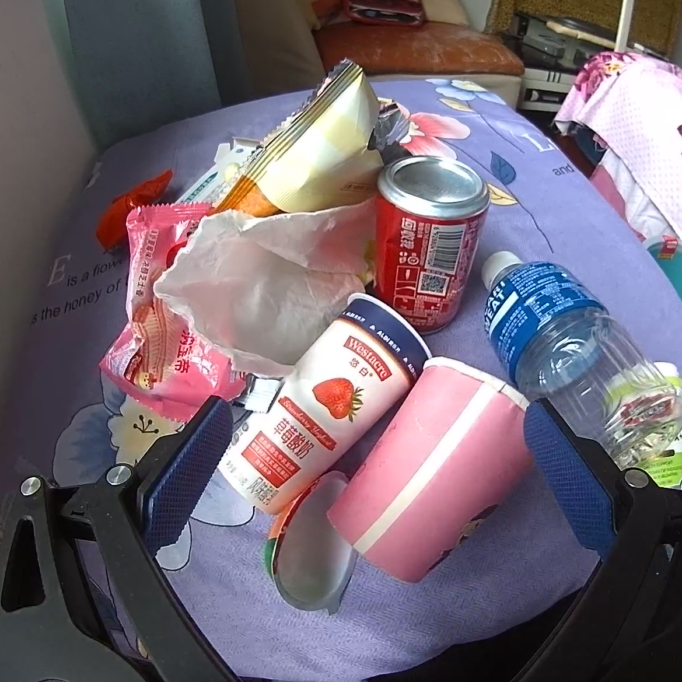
1. If I put my fingers on the left side of the foil lid, from the camera's view, are they between the foil lid and the pink paper cup @ (432, 478)?
no
2. Turn the picture a quarter turn counterclockwise: would the foil lid be above or below the pink paper cup @ (432, 478)?
below
3. Moving the purple flowered cloth @ (531, 198) away from the photo's centre by pulling: which side is the puller on, right or left?
right
